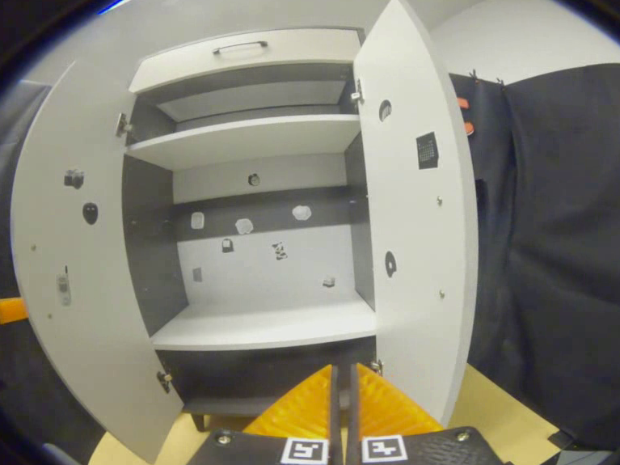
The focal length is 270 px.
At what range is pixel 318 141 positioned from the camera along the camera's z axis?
1.823 ft

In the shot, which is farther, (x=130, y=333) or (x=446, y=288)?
(x=130, y=333)

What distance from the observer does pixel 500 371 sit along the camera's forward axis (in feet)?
2.97

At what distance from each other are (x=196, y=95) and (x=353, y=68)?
345 millimetres

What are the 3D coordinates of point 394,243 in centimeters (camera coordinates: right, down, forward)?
(12.0, 1.6, 35.9)

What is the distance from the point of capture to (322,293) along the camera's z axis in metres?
0.72

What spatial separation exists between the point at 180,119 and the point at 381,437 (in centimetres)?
78.7

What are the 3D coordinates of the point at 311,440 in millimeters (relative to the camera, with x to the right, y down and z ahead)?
(-2, 79, 61)

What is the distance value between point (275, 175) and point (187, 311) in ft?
1.54

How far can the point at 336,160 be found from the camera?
0.69 meters

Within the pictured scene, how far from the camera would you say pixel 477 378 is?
0.49 metres

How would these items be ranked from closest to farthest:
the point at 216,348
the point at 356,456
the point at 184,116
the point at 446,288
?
1. the point at 356,456
2. the point at 446,288
3. the point at 216,348
4. the point at 184,116

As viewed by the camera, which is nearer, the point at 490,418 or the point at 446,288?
the point at 446,288

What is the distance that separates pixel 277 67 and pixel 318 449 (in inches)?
23.32

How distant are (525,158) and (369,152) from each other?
93.6 cm

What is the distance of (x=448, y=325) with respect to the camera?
21.4cm

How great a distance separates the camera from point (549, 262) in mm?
703

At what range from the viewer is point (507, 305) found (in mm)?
934

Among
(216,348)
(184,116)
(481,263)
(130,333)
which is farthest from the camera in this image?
(481,263)

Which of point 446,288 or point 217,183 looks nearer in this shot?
point 446,288

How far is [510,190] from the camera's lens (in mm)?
878

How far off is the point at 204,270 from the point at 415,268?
569 mm

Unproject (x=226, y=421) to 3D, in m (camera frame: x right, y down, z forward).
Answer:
(-0.240, 0.538, 0.478)
